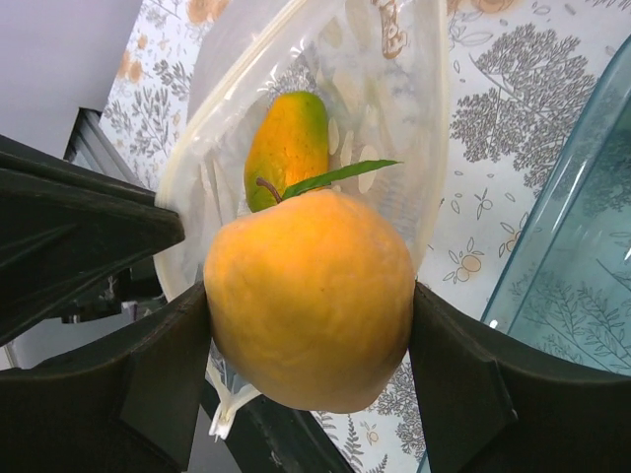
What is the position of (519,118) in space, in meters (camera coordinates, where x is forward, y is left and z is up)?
(0.249, -0.132, 0.079)

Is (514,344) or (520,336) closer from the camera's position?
(514,344)

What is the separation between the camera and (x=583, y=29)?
9.00 inches

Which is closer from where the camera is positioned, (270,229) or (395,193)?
(270,229)

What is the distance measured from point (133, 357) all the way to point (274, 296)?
4.2 cm

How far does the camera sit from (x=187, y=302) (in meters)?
0.118

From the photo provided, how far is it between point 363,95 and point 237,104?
20.3 cm

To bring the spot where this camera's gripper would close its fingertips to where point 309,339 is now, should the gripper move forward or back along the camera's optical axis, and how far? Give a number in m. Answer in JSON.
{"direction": "back", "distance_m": 0.038}

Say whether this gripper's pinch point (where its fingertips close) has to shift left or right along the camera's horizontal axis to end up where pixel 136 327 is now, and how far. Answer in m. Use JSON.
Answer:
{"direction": "left", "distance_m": 0.044}

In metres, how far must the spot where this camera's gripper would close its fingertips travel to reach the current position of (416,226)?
0.159

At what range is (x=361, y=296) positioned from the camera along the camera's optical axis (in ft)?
0.371

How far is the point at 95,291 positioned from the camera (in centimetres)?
35.8

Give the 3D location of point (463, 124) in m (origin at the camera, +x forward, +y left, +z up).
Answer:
(0.269, -0.103, 0.081)

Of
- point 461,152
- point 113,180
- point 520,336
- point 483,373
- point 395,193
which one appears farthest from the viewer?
point 395,193

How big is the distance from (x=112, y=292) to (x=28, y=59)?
35.6 cm

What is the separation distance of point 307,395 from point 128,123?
51.3 centimetres

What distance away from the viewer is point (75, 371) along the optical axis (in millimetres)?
64

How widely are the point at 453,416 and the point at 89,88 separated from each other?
2.142 feet

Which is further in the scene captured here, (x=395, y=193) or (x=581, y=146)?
(x=395, y=193)

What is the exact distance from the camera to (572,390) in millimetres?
52

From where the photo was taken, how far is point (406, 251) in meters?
0.132

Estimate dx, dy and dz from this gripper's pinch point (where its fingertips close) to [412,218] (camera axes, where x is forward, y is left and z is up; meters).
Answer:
(0.139, -0.073, 0.036)

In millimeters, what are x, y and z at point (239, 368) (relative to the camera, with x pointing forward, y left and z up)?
(125, 25, -41)

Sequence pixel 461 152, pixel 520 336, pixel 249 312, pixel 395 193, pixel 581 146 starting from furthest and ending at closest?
pixel 395 193 > pixel 461 152 > pixel 520 336 > pixel 581 146 > pixel 249 312

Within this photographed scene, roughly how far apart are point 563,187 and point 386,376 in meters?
0.122

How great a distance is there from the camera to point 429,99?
11.01 inches

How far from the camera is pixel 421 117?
0.936ft
